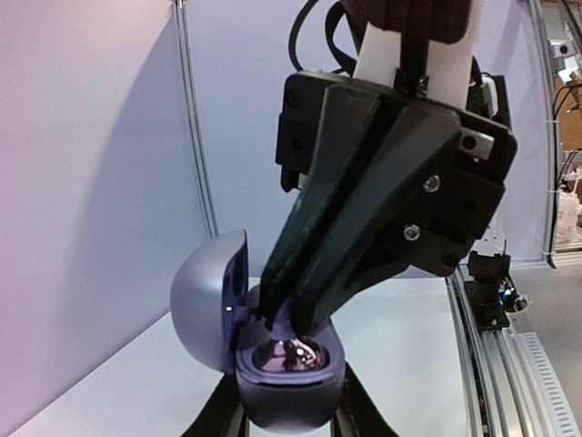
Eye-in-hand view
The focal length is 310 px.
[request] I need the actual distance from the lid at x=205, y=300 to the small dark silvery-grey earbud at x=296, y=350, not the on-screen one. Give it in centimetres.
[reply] 2.5
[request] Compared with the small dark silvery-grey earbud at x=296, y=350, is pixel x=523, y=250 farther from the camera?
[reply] Yes.
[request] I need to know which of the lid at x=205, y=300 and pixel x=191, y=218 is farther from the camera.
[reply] pixel x=191, y=218
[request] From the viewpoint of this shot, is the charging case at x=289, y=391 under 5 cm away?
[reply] No.
